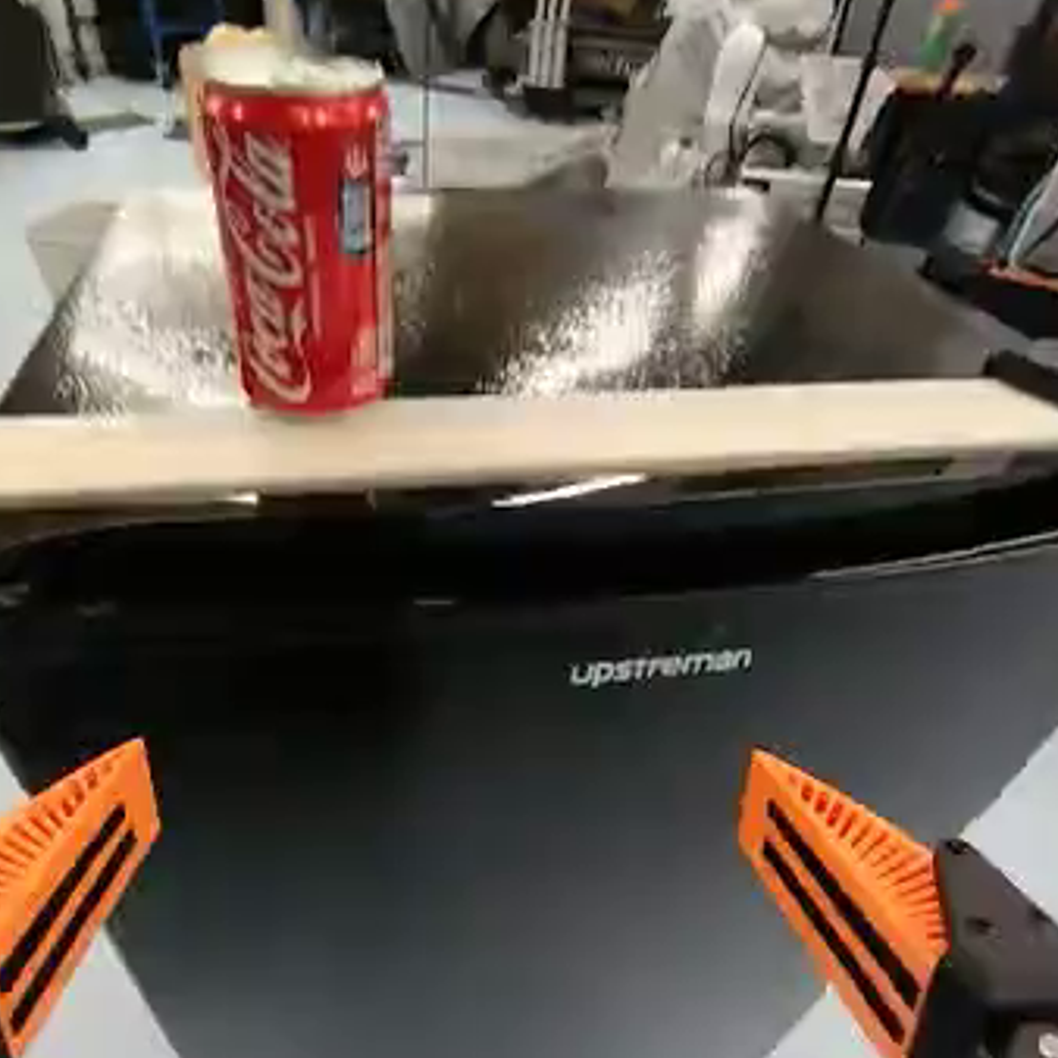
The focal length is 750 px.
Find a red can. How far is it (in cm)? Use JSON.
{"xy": [308, 251], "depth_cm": 23.6}
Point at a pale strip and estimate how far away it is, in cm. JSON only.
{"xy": [677, 430], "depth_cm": 28.3}
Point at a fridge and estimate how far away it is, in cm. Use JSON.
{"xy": [458, 912], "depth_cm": 37.6}
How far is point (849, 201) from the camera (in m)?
2.087
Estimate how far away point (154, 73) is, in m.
5.887
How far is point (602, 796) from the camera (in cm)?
32.7
